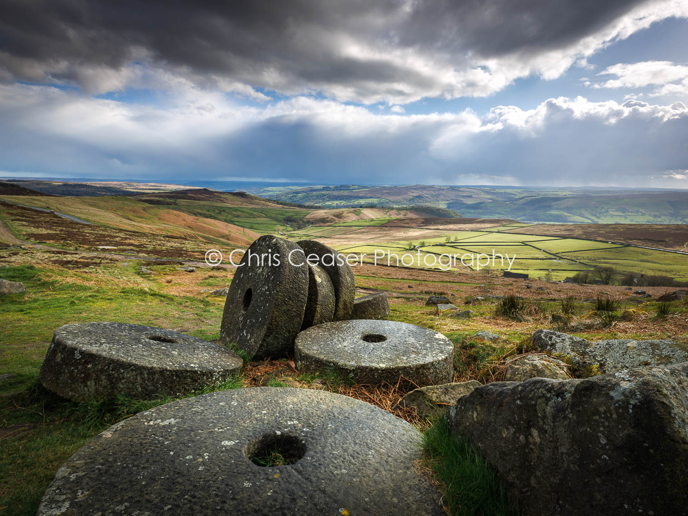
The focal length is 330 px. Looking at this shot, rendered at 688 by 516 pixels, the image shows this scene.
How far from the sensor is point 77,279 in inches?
672

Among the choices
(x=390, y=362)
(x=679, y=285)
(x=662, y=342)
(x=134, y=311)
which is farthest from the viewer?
(x=679, y=285)

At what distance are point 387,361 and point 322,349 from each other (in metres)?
1.34

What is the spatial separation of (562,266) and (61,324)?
66485 mm

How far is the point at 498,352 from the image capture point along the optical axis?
247 inches

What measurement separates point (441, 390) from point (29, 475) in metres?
4.80

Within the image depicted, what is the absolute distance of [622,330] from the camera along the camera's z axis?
255 inches

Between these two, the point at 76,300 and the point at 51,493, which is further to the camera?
the point at 76,300

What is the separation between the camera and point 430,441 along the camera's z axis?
322cm

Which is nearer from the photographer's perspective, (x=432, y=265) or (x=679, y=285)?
(x=679, y=285)

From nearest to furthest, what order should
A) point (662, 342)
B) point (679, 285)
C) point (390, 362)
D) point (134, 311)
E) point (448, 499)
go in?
point (448, 499) < point (662, 342) < point (390, 362) < point (134, 311) < point (679, 285)

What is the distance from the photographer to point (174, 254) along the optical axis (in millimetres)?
39558

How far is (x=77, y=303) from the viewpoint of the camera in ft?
41.9

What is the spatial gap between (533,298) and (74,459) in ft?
86.6

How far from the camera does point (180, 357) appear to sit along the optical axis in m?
5.61

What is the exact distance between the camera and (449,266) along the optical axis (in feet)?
184

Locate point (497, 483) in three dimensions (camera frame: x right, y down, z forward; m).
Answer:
(1.19, 1.75, 2.46)

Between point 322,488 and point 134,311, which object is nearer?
point 322,488

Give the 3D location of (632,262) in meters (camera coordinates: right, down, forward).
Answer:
(53.01, 0.95, 57.04)

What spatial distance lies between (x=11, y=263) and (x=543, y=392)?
1030 inches

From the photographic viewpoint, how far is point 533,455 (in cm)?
230

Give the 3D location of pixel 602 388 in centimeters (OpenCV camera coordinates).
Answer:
(166, 84, 200)

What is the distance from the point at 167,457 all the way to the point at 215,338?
6.84m
